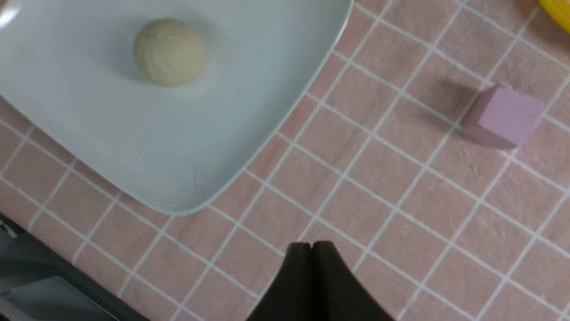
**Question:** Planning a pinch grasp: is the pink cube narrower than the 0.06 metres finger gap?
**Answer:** yes

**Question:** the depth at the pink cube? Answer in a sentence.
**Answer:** From the viewpoint of this photo, the pink cube is 0.274 metres away.

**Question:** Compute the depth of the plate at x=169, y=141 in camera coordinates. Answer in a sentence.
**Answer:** From the lens, the plate at x=169, y=141 is about 0.324 metres away.

